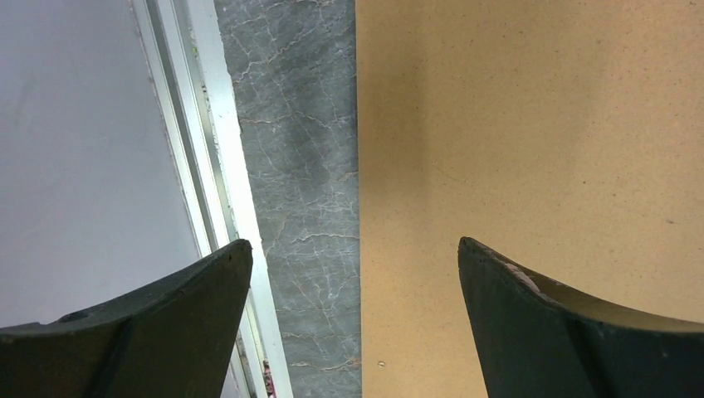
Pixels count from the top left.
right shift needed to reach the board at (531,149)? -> yes
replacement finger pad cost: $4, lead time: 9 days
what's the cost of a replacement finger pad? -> $4 per pad
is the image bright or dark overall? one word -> Bright
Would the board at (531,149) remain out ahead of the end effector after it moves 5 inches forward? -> no
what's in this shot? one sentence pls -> Two dark gripper fingers over a flat tan board, a strip of grey marble-patterned surface, and a white-framed track next to a smooth pale grey panel.
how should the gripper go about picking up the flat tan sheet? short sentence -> Grip it by an exposed edge, since the flat face gives the fingers nothing to pinch.
